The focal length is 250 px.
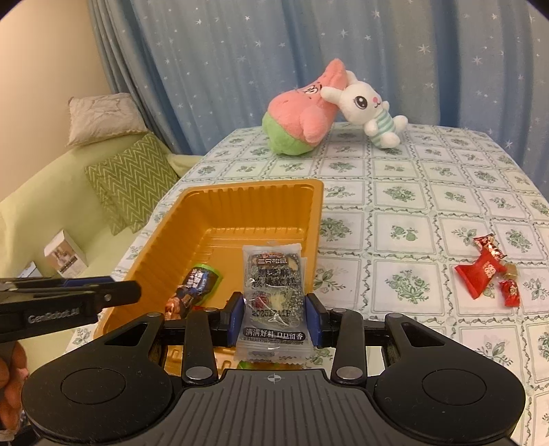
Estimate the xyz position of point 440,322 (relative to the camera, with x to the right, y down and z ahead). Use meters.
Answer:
(0.174, 0.088, 0.215)

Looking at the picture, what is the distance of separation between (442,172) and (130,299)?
510 millimetres

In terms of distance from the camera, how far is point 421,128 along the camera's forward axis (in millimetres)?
566

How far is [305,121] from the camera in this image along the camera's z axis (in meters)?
0.441

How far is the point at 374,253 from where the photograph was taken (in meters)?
0.304

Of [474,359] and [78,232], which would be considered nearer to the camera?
[474,359]

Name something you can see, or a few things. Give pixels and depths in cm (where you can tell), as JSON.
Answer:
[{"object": "pink-and-green plush", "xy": [302, 116], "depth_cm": 45.1}, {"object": "white bunny plush", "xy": [371, 106], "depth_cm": 44.5}, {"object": "clear grey cake packet", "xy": [273, 294]}, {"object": "orange plastic tray", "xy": [308, 205]}, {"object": "green-and-black snack packet", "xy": [197, 284], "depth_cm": 29.9}]

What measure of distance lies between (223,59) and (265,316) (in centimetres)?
103.1

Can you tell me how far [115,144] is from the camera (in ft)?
3.462

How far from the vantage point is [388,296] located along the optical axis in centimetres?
25.7

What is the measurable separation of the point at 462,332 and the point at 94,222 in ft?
4.594

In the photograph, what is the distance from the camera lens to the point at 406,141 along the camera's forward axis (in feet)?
1.682

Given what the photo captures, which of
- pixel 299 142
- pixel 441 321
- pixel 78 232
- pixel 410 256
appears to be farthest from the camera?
pixel 78 232

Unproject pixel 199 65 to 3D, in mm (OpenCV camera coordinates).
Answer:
(-324, -750, 905)

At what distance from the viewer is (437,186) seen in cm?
36.8

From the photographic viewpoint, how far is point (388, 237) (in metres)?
0.318

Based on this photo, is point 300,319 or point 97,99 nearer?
point 300,319

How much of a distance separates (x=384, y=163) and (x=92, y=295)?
0.494m
